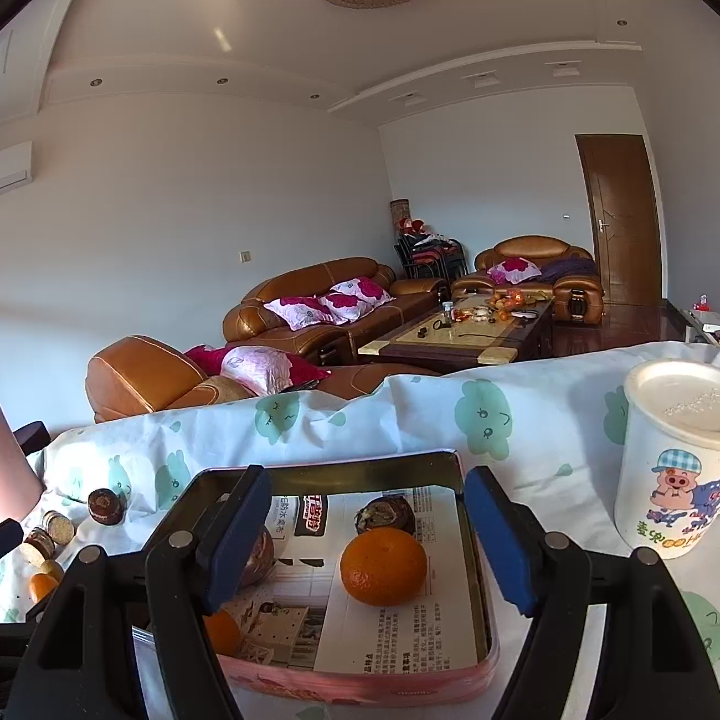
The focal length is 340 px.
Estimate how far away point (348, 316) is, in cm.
259.5
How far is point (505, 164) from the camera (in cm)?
326.5
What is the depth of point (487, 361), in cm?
130.1
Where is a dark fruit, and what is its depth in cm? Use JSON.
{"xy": [385, 515], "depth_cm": 20.0}
